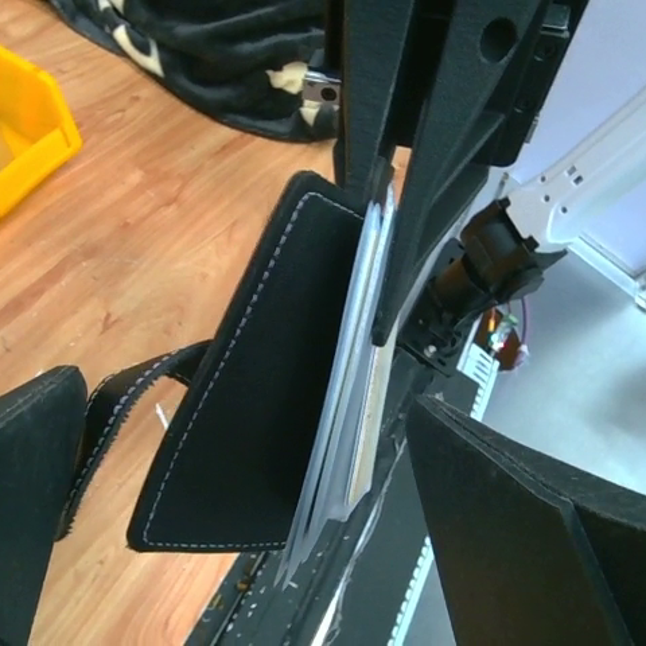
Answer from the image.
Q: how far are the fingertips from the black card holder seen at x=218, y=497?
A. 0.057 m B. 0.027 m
B. 0.027 m
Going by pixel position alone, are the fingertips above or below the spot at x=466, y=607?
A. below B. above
B. above
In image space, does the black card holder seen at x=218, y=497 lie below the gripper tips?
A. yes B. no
A. yes
